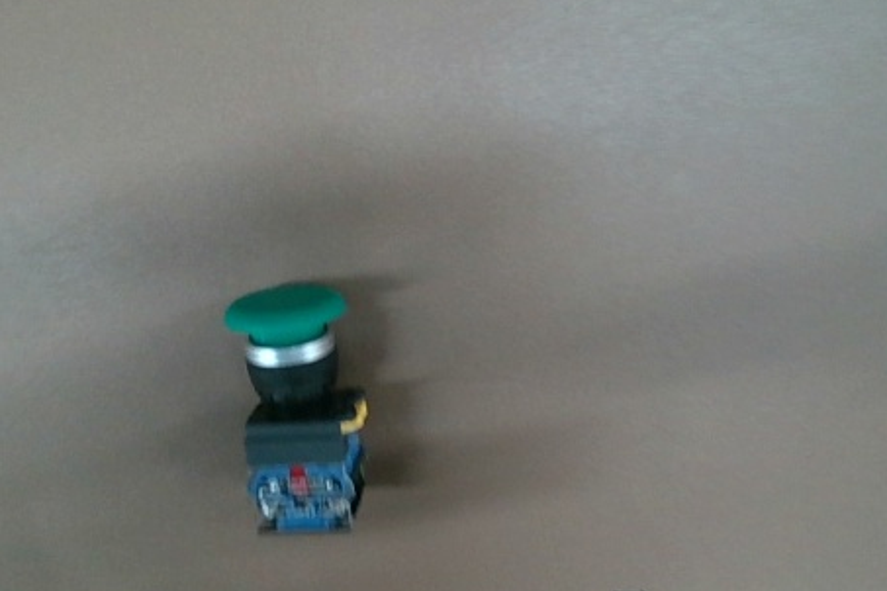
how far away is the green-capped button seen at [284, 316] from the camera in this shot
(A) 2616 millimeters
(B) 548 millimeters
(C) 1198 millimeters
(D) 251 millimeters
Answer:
(D)
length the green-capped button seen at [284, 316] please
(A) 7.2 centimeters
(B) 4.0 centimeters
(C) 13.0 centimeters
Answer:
(B)
